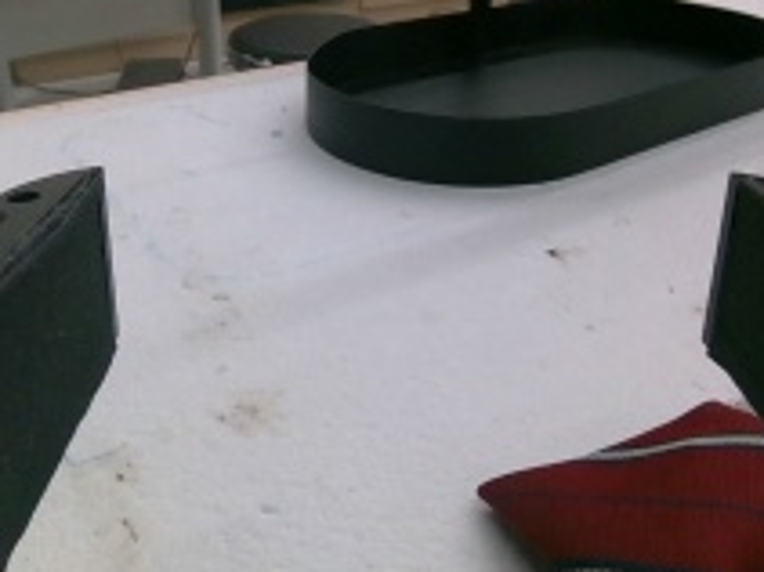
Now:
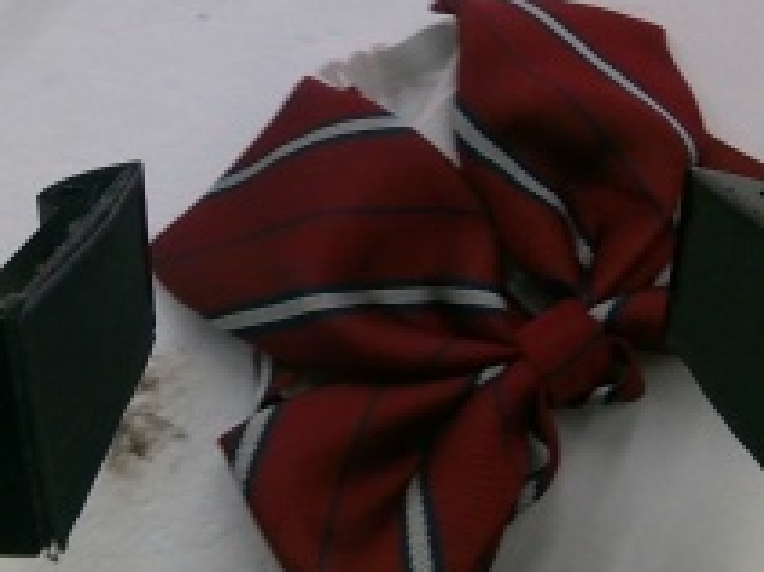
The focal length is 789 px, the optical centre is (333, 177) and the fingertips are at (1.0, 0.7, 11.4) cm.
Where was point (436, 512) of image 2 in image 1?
out of view
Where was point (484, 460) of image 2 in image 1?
out of view
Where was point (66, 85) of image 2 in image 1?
[437, 324]
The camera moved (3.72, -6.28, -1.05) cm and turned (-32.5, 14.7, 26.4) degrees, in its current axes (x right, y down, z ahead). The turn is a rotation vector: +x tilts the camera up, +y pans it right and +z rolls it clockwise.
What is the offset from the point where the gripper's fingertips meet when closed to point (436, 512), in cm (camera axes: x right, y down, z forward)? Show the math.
Same point in image 1: out of view, so can't triangulate
Depth by eye ~ 13.6 cm
Right of the camera = (x - centre x) * depth / focal length = (436 - 333) * 13.6 / 789 = 1.8 cm
Down from the camera = (y - centre y) * depth / focal length = (512 - 177) * 13.6 / 789 = 5.8 cm
Offset = (right, down, depth) - fingertips = (1.8, 5.8, 13.6) - (1.0, 0.7, 11.4) = (0.8, 5.1, 2.2) cm
Between the fingers? no
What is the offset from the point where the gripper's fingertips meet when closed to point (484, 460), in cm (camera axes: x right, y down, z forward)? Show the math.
Same point in image 1: out of view, so can't triangulate
Depth by eye ~ 13.9 cm
Right of the camera = (x - centre x) * depth / focal length = (484 - 333) * 13.9 / 789 = 2.7 cm
Down from the camera = (y - centre y) * depth / focal length = (460 - 177) * 13.9 / 789 = 5.0 cm
Offset = (right, down, depth) - fingertips = (2.7, 5.0, 13.9) - (1.0, 0.7, 11.4) = (1.7, 4.3, 2.5) cm
Between the fingers? no
